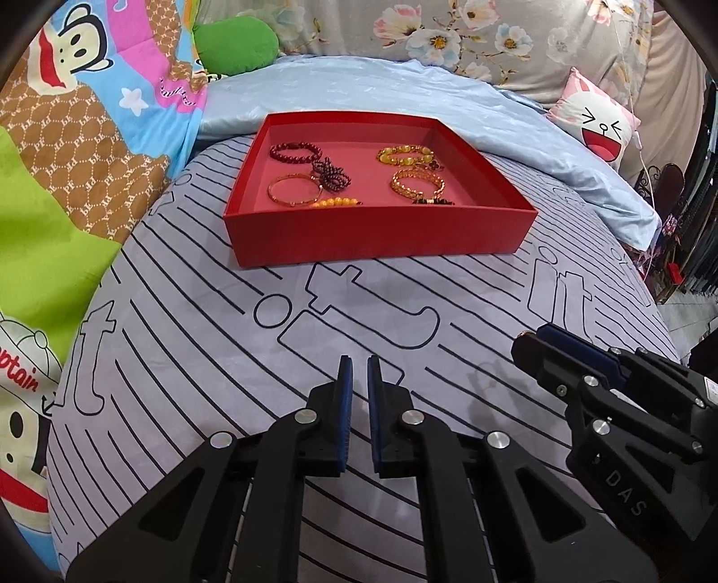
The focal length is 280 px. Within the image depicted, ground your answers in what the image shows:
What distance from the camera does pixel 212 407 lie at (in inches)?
5.13

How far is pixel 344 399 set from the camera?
8.9 cm

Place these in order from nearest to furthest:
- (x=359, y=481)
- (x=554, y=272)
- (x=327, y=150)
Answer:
(x=359, y=481)
(x=554, y=272)
(x=327, y=150)

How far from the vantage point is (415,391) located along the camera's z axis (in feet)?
0.490

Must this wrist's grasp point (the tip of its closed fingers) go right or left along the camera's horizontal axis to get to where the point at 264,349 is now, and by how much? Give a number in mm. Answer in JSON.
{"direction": "left", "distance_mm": 56}

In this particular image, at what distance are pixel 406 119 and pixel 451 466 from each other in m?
0.396

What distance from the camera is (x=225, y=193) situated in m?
0.251

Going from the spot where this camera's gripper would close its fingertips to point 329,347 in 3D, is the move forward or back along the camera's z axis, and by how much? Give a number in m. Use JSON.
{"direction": "forward", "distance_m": 0.032}

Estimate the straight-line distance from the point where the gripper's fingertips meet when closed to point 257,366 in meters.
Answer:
0.063

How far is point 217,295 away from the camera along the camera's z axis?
0.176 meters

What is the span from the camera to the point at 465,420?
140 millimetres

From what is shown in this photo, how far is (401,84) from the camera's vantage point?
54.9cm

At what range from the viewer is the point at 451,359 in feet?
0.536

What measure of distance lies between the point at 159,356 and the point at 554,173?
0.616 meters

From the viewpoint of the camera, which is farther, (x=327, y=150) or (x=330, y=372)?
(x=327, y=150)

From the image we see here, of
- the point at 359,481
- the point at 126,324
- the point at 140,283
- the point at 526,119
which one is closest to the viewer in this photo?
the point at 359,481

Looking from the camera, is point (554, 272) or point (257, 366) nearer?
point (257, 366)

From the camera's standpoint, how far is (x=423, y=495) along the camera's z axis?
54mm

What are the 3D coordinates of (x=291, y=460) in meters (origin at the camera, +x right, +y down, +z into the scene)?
(-0.017, 0.044, 0.061)

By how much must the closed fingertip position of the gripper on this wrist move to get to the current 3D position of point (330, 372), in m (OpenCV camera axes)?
(-0.016, 0.012, 0.023)

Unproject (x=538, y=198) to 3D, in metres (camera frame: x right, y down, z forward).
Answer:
(0.254, -0.132, 0.315)

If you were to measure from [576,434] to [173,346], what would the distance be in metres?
0.212

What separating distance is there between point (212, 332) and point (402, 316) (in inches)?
4.94

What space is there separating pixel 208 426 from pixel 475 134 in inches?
19.05

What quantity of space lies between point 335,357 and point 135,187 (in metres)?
0.315

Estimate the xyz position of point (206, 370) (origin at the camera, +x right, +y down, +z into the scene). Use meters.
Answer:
(-0.091, 0.047, 0.143)
